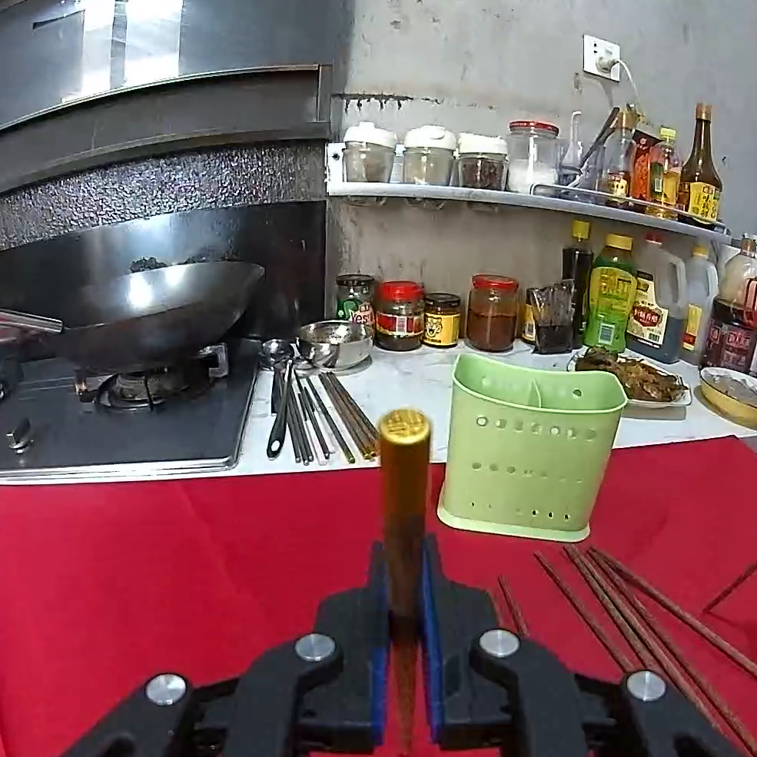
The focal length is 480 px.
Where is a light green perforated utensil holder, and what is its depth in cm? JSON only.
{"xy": [529, 445], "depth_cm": 36.4}
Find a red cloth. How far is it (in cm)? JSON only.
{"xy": [68, 594], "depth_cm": 30.7}
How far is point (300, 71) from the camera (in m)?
0.578
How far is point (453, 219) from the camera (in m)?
0.790
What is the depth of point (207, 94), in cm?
57.5
